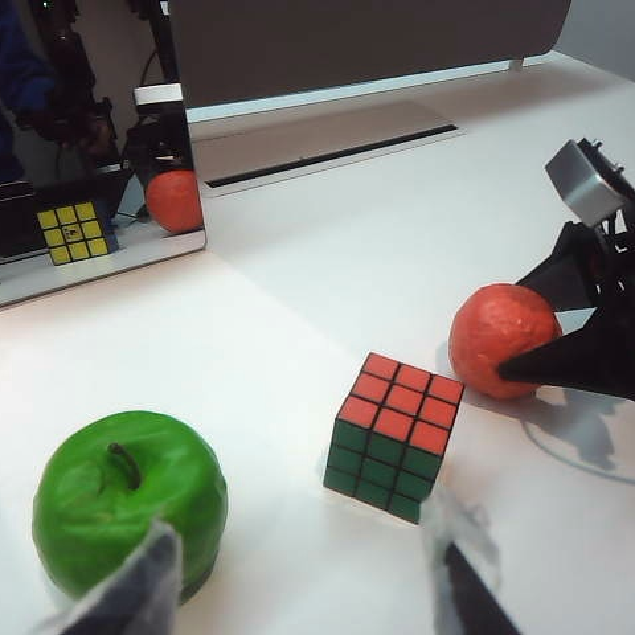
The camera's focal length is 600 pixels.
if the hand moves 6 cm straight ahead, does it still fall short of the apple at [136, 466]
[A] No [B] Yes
[B]
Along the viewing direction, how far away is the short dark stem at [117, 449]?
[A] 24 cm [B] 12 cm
[A]
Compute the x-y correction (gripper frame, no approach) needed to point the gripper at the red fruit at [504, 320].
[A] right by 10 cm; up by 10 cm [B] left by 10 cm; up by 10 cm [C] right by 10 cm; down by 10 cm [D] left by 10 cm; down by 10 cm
[C]
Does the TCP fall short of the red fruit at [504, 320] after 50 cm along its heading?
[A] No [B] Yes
[A]
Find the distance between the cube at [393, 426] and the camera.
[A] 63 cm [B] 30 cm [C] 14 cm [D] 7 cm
[B]
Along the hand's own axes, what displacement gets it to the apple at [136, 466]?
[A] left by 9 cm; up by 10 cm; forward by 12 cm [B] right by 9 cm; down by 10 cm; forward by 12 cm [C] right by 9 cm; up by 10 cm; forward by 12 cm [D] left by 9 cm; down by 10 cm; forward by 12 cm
[D]
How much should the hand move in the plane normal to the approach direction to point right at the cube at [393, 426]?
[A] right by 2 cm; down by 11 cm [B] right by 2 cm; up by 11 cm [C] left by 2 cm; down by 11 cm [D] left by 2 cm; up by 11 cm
[A]
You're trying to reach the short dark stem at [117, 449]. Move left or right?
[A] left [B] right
[A]
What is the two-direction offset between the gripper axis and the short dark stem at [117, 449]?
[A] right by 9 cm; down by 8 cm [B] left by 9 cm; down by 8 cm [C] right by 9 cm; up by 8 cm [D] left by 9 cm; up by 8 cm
[B]
